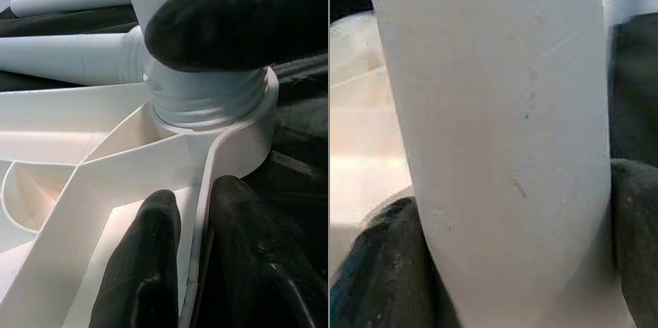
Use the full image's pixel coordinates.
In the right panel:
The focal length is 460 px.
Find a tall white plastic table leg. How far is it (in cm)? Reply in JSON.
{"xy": [499, 106], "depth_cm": 6.7}
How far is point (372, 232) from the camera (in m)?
0.075
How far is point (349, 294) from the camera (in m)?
0.064
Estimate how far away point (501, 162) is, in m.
0.070
